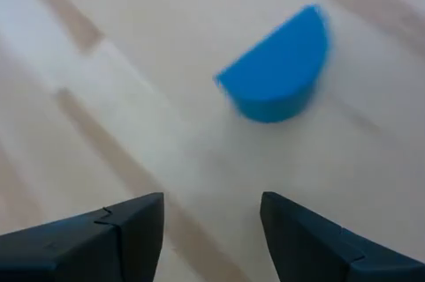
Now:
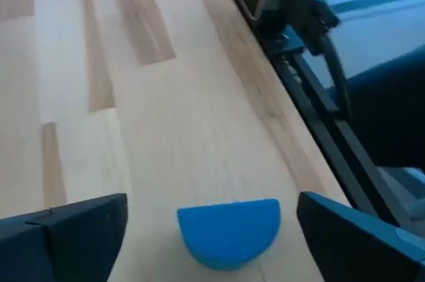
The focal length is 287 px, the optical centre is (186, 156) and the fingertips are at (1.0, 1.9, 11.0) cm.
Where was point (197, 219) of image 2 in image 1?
[239, 72]
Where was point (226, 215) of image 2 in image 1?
[267, 51]
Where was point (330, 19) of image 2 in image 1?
out of view
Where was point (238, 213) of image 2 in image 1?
[279, 42]
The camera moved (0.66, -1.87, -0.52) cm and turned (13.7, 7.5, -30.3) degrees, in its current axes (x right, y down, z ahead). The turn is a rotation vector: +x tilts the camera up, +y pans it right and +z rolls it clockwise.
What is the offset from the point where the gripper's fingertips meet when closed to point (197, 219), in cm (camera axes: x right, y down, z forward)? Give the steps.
In image 1: (239, 72)
Lens distortion: small
With the camera's turn undone = (239, 72) rotated by (-13.7, -7.5, 30.3) degrees = (217, 167)
Disparity in y = 167 - 219 = -52 px
Pixels from centre = 167 - 156 = 11 px
Depth = (focal length · move down - pixels from centre · move ahead) / disparity = (287 · (-1.87) - 11 · (-0.52)) / (-52) = (-536.69 - (-5.72)) / (-52) = -530.97 / (-52) = 10.2 cm
Right of the camera = (x - centre x) · depth / focal length = (197 - 186) · 10.2 / 287 = 0.4 cm
Down from the camera = (y - centre y) · depth / focal length = (219 - 156) · 10.2 / 287 = 2.2 cm
From the fingertips = (right, down, depth) - fingertips = (0.4, 2.2, 10.2) - (1.0, 1.9, 11.0) = (-0.6, 0.3, -0.8) cm
Between the fingers? yes
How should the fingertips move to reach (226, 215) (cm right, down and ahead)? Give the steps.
In image 1: (267, 51)
Lens distortion: small
With the camera's turn undone = (267, 51) rotated by (-13.7, -7.5, 30.3) degrees = (248, 164)
Disparity in y = 164 - 215 = -51 px
Pixels from centre = 164 - 156 = 8 px
Depth = (focal length · move down - pixels from centre · move ahead) / disparity = (287 · (-1.87) - 8 · (-0.52)) / (-51) = (-536.69 - (-4.16)) / (-51) = -532.53 / (-51) = 10.4 cm
Right of the camera = (x - centre x) · depth / focal length = (226 - 186) · 10.4 / 287 = 1.4 cm
Down from the camera = (y - centre y) · depth / focal length = (215 - 156) · 10.4 / 287 = 2.1 cm
From the fingertips = (right, down, depth) - fingertips = (1.4, 2.1, 10.4) - (1.0, 1.9, 11.0) = (0.4, 0.2, -0.6) cm
Between the fingers? yes
